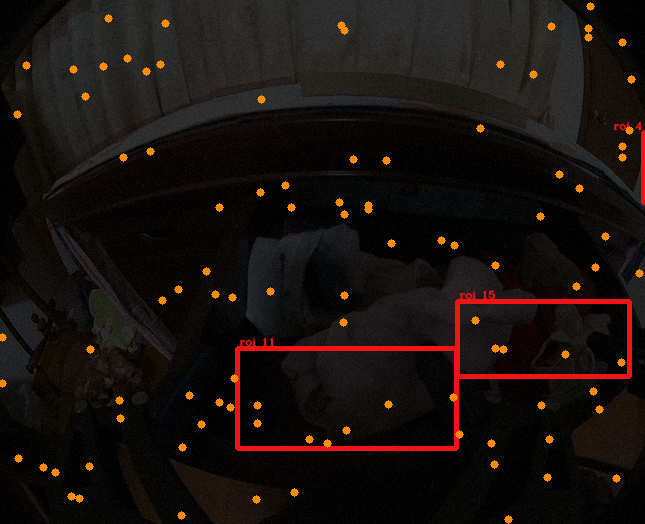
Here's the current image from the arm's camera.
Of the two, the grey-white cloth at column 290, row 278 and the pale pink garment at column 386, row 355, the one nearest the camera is the pale pink garment.
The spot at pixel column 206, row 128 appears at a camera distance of 6 in.
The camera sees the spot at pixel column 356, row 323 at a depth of 4 in.
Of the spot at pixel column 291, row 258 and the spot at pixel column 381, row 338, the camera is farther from the spot at pixel column 291, row 258.
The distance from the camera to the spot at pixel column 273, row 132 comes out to 6 in.
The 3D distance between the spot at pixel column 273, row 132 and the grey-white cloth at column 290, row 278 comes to 4 in.
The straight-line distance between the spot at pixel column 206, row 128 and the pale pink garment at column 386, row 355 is 8 in.
